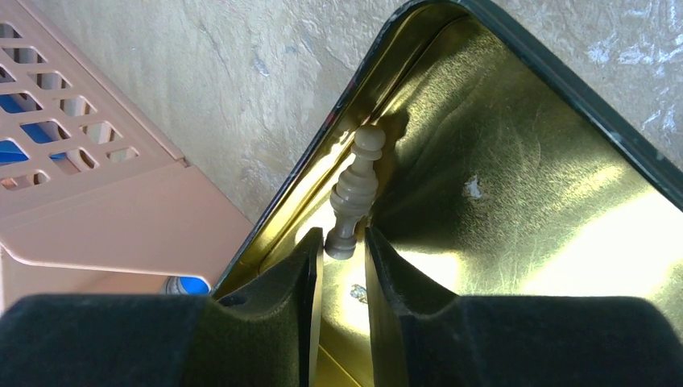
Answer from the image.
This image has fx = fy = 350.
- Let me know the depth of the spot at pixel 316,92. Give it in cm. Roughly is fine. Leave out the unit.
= 14
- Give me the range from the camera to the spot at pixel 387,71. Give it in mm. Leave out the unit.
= 104
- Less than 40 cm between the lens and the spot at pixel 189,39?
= Yes
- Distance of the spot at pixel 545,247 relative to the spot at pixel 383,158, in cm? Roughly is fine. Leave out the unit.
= 7
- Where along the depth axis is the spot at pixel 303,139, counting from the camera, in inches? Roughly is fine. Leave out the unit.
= 6
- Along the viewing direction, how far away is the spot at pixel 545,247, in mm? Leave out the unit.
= 122
